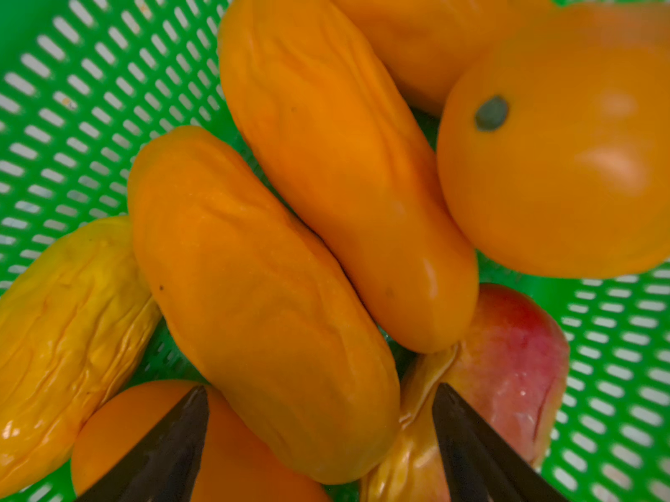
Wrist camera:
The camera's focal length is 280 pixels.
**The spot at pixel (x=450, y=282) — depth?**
~10.0 cm

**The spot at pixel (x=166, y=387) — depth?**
~11.5 cm

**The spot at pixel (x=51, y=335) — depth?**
~10.3 cm

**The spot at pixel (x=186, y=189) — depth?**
~9.3 cm

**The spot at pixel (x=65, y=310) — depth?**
~10.5 cm

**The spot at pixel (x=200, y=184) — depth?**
~9.4 cm

